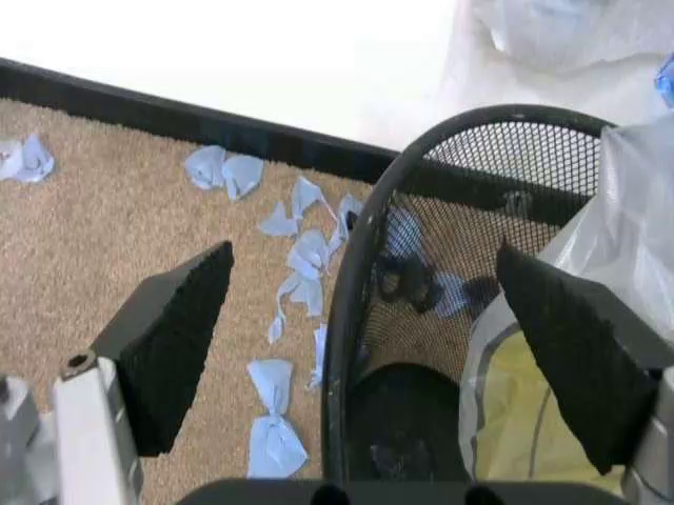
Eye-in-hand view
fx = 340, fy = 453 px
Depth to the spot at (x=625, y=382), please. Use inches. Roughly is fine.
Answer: about 3 in
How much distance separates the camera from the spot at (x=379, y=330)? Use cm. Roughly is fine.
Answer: about 41 cm
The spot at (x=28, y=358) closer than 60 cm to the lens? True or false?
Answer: true
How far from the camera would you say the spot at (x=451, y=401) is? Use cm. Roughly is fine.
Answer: about 40 cm
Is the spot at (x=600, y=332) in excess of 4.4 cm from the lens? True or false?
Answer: true
